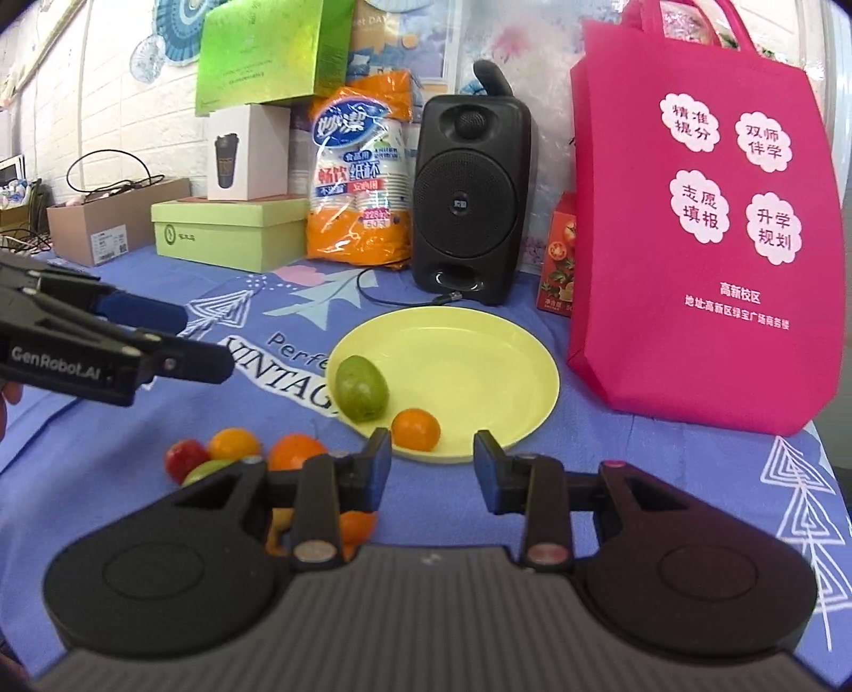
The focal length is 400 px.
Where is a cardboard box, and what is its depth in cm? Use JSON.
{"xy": [111, 220], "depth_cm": 52.3}
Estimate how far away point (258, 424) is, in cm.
26.8
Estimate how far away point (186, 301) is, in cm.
41.7
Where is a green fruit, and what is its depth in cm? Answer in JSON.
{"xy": [362, 395], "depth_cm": 27.0}
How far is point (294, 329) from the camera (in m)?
0.373
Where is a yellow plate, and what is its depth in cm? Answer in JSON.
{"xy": [472, 368], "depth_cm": 33.9}
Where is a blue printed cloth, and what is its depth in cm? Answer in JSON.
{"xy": [294, 318], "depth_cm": 38.5}
